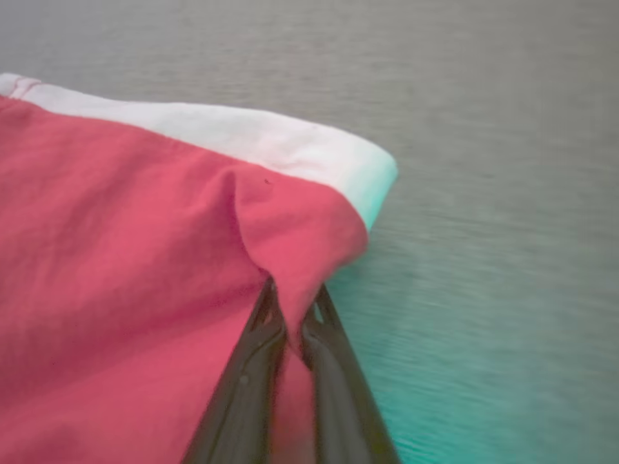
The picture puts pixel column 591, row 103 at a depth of 5.3 inches.
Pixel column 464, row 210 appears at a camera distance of 4.7 inches.
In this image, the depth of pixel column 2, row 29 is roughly 8.9 inches.
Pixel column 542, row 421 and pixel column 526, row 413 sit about 0.2 inches from each other.
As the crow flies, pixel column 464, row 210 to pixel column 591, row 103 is 2.9 inches.
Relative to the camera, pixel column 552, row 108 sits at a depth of 5.3 inches.
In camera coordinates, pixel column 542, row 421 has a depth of 3.6 inches.
